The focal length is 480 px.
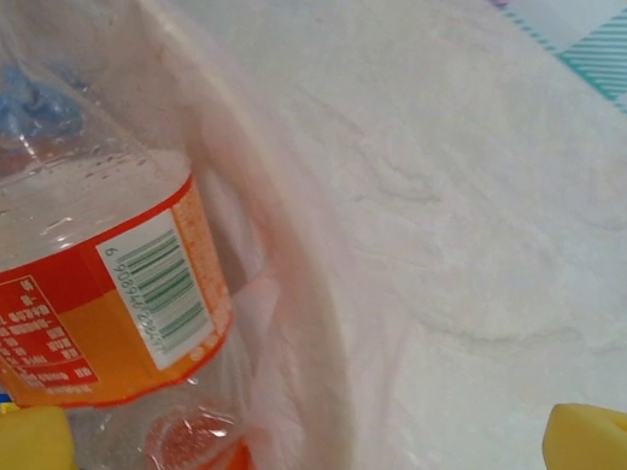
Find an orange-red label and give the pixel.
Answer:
[81, 310]

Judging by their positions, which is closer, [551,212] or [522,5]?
[551,212]

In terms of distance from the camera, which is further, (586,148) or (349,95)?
(586,148)

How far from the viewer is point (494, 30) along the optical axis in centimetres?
52.5

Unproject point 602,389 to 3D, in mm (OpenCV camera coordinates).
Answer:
(297, 159, 484)

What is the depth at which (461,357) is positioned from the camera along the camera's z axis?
441 mm

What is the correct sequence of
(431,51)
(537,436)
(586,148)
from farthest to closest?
(586,148) → (431,51) → (537,436)

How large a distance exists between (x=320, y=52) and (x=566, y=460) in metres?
0.428

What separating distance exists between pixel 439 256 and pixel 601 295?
0.198 meters

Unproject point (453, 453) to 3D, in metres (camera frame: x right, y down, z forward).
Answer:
(0.127, 0.198, 0.422)

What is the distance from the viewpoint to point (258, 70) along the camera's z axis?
16.98 inches

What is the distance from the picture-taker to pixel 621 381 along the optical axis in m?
0.493

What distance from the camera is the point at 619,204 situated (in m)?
0.535

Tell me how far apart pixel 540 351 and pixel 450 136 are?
232 mm

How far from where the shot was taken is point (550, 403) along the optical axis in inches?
18.19

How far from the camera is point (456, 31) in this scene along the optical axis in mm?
509

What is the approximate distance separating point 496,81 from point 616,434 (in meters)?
0.502

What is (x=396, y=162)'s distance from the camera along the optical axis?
457 mm
